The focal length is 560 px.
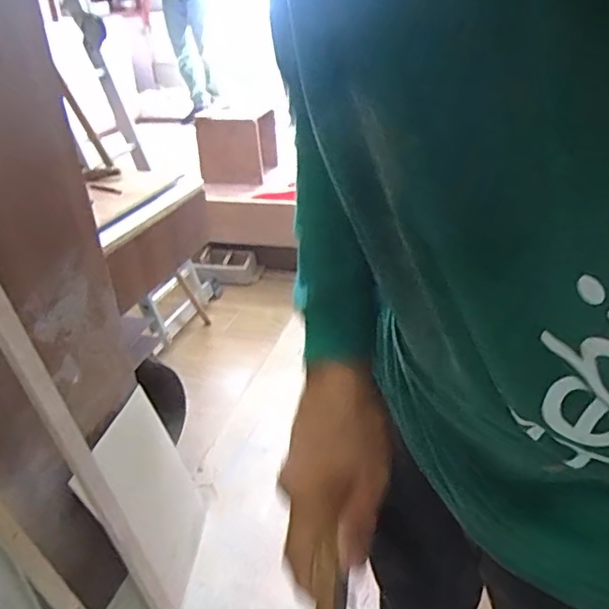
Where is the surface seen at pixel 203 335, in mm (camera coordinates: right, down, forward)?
(-426, 135, 2346)

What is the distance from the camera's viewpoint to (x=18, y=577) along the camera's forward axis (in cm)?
89.4

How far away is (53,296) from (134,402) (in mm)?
371

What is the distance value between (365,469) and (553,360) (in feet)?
0.52

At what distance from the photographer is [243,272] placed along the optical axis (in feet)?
8.99

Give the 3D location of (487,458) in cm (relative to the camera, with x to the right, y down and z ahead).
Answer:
(14.6, 12.3, 43.9)

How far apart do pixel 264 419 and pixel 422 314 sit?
1.56 m

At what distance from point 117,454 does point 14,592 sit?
35.3cm

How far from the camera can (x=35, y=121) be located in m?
1.01

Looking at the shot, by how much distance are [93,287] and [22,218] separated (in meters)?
0.21

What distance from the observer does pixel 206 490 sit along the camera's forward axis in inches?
60.34

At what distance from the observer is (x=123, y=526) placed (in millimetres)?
1032

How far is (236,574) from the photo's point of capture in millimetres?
1313

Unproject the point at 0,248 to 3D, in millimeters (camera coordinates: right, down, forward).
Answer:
(-493, -89, 914)

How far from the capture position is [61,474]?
1.07 metres

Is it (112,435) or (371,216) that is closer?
(371,216)

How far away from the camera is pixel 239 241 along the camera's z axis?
2.84 meters

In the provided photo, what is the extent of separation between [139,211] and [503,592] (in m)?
1.13

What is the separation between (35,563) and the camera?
3.013 feet

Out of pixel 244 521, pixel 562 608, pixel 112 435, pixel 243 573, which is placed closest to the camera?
pixel 562 608

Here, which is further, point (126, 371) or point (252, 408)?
point (252, 408)

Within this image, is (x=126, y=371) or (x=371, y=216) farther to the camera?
(x=126, y=371)

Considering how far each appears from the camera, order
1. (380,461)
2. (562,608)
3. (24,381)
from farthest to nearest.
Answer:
(24,381) > (562,608) > (380,461)
